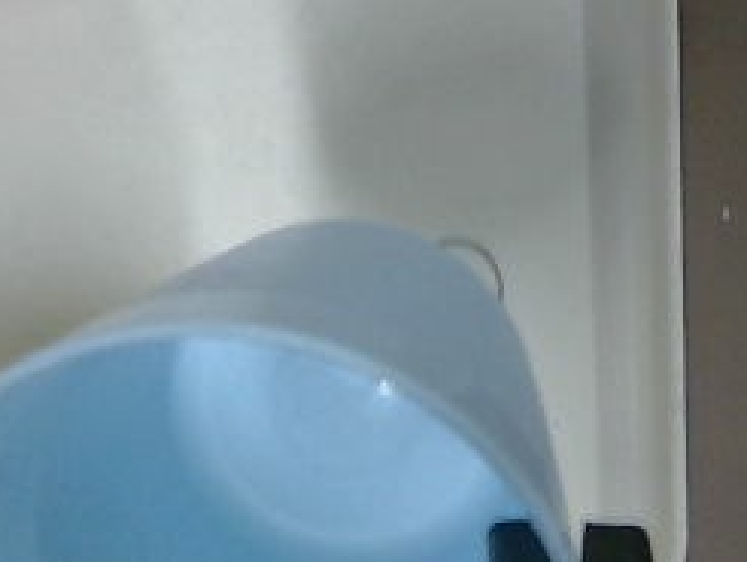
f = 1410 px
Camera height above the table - 31cm
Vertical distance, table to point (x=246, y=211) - 0cm
